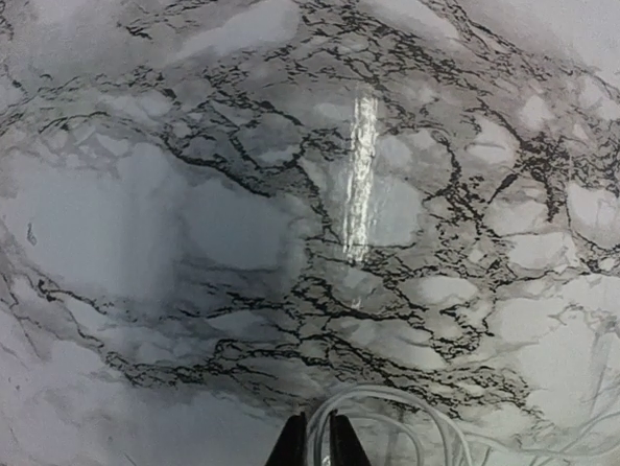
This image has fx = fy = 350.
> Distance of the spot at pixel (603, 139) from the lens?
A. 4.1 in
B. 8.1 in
A.
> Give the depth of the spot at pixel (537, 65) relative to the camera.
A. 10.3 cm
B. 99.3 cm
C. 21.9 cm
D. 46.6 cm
A.
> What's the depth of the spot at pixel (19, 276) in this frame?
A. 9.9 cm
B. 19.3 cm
A.
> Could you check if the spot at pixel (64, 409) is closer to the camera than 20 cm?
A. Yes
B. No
A.
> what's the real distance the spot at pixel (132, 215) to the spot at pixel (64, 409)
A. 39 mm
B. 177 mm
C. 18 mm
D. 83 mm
D.
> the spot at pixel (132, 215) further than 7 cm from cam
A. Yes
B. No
A.
